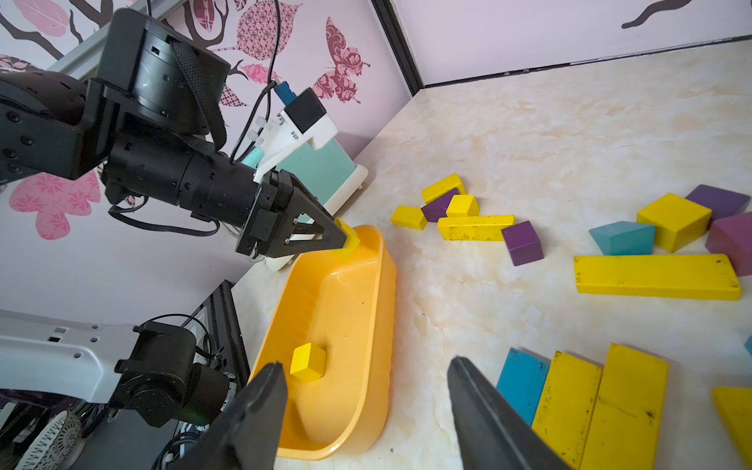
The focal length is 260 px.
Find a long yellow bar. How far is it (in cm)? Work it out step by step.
Pixel: (669, 276)
Edges: (657, 255), (657, 296)
Apparent size = 296 − 255 = 41 px
Actual size ≈ 3.1 cm
Depth = focal length × actual size / apparent size = 260 × 3.1 / 41 = 19.7 cm
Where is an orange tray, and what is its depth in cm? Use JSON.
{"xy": [335, 309], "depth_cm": 38.8}
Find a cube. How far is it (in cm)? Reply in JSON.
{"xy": [677, 222], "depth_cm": 21.1}
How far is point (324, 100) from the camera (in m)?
0.670
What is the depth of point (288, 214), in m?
0.235
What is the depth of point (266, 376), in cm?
8.5
